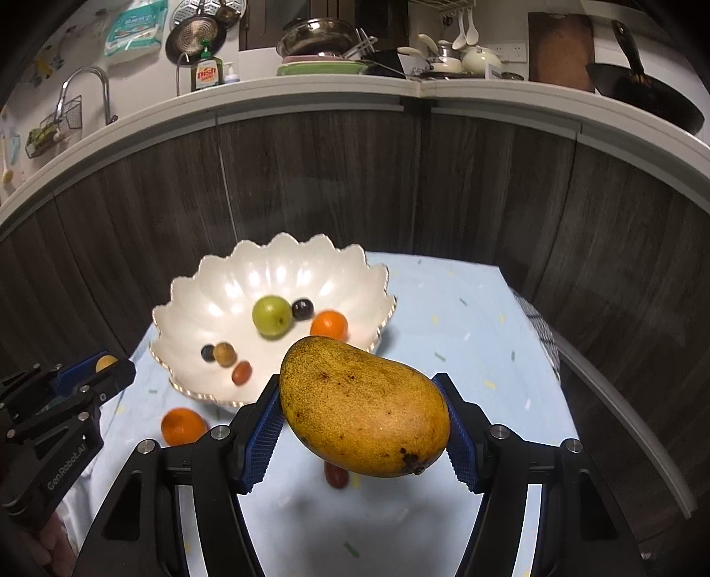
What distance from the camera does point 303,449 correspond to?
0.721 ft

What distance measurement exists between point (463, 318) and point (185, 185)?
0.54 m

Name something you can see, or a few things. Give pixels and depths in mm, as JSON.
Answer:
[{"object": "mango", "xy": [364, 406], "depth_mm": 86}]

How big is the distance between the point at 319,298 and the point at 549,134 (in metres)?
0.43

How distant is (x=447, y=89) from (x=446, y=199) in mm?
248

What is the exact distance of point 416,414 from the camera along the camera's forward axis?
83mm

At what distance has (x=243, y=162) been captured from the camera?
43.8 centimetres

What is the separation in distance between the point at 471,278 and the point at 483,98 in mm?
327

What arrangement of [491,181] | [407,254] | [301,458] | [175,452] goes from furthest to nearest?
[407,254]
[491,181]
[301,458]
[175,452]

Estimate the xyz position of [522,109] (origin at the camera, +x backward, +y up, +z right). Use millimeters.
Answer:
(-297, 315, 262)

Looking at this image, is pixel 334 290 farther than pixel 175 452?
Yes

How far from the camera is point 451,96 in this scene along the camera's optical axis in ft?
1.30

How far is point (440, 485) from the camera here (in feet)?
0.61

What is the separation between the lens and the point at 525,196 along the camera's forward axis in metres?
0.37

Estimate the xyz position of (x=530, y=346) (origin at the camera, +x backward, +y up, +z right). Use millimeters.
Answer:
(-298, -52, 218)

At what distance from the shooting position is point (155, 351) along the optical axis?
214 mm

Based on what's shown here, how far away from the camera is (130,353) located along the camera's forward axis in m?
0.53

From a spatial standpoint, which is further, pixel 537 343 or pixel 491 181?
pixel 491 181
